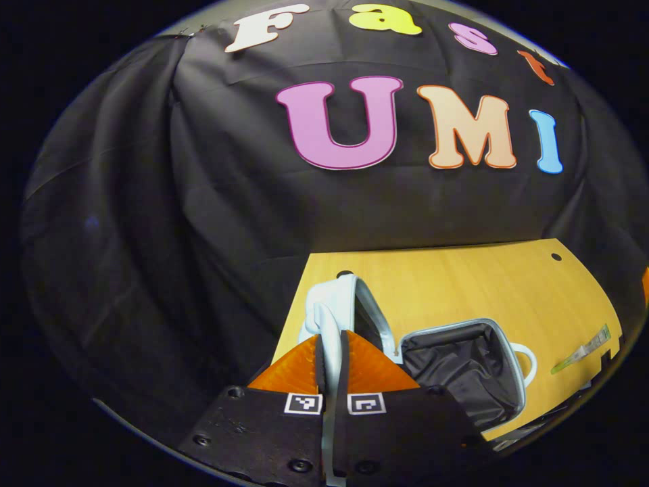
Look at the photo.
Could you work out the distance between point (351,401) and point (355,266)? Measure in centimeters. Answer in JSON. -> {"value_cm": 60.8}
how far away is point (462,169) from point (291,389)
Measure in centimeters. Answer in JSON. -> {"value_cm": 67.5}
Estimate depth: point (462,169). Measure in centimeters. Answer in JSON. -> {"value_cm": 50.3}
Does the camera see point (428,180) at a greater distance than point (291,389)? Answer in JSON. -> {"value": true}
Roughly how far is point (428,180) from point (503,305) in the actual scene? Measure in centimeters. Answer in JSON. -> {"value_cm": 44.8}
